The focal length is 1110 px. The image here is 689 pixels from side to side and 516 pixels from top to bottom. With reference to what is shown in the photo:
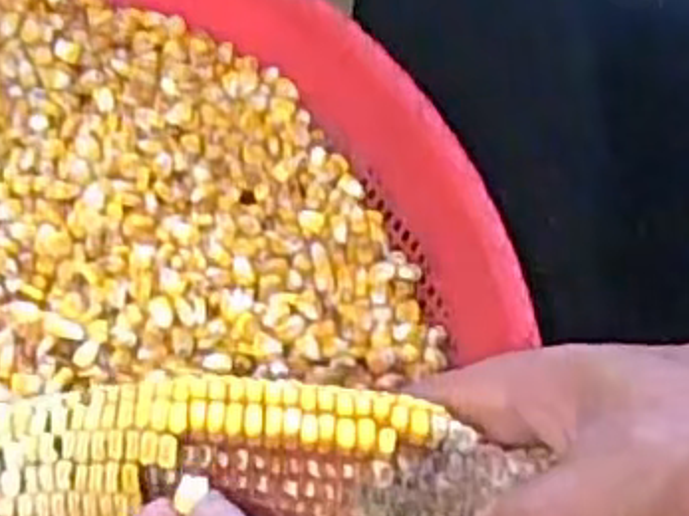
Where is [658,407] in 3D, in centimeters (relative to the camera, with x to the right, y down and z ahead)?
(8.0, 3.8, 28.5)

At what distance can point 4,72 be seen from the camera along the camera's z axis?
45.7cm

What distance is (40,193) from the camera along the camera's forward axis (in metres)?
0.44

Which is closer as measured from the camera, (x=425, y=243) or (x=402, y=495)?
(x=402, y=495)

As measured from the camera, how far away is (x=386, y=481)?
28.7 cm

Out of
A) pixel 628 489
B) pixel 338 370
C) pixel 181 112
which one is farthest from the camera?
pixel 181 112

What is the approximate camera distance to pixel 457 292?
410 millimetres

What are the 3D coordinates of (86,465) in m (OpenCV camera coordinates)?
(-0.065, 0.052, 0.279)

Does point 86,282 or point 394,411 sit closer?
point 394,411

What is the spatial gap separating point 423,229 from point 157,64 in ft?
0.46

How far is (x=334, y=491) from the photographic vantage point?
290 mm

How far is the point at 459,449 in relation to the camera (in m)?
0.30

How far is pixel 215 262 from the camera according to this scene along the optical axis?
42.5cm

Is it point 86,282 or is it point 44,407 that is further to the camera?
point 86,282

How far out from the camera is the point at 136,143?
0.44 meters

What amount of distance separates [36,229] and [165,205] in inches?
2.01

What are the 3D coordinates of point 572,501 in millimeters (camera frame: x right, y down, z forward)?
(55, 59, 273)

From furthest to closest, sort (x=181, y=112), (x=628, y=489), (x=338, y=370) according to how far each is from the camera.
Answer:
(x=181, y=112) > (x=338, y=370) > (x=628, y=489)

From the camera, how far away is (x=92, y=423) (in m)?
0.28

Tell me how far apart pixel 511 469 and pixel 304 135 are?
200 millimetres

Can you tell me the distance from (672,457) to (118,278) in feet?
0.74

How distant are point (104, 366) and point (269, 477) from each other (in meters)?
0.14

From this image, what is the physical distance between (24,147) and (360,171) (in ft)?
0.45
